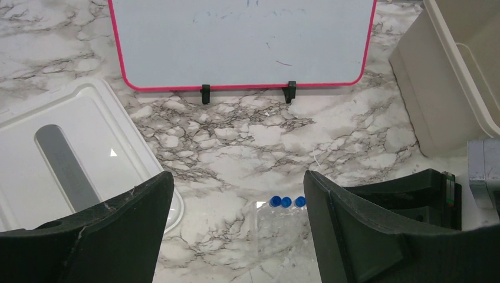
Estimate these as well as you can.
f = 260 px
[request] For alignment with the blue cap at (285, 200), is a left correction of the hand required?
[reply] no
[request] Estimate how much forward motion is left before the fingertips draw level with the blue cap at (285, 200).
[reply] 0.069 m
